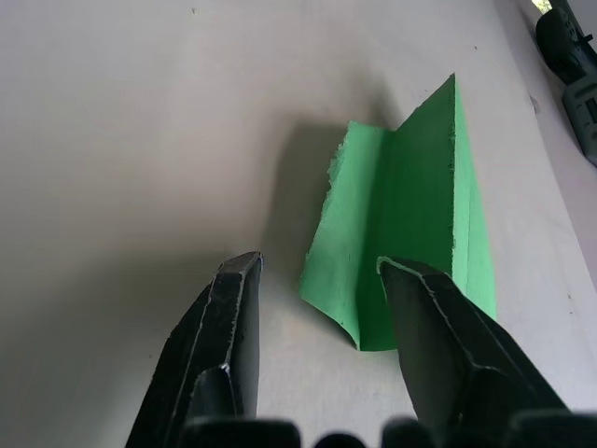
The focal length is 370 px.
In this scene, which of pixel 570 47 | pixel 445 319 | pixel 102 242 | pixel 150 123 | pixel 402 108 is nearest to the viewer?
pixel 445 319

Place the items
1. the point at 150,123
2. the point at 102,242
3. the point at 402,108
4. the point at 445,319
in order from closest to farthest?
the point at 445,319
the point at 102,242
the point at 150,123
the point at 402,108

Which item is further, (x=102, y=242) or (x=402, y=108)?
(x=402, y=108)

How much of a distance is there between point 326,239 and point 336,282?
1.5cm

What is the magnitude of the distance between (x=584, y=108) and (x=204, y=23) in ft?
1.474

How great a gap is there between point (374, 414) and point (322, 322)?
0.036 meters

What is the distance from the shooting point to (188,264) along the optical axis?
0.104m

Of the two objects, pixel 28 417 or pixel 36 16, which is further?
pixel 36 16

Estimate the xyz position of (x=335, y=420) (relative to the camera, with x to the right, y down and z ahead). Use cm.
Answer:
(1.2, 6.2, 11.3)

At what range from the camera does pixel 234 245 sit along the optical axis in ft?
0.377

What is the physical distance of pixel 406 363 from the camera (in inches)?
3.19

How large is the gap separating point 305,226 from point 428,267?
0.182 ft

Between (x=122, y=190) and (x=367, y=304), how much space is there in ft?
0.290

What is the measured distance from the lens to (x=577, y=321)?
22.7 cm

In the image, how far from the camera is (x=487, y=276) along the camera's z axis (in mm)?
157

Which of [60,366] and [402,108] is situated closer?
[60,366]

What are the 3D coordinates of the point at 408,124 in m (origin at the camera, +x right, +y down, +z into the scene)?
(0.054, -0.048, 0.179)

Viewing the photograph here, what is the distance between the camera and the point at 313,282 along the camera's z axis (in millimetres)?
119

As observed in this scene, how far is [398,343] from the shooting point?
8.9cm

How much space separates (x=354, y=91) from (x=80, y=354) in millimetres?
165

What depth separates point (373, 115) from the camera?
0.191 meters

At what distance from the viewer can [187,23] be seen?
0.457ft

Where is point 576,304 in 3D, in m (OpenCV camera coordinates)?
(0.182, 0.054, 0.237)
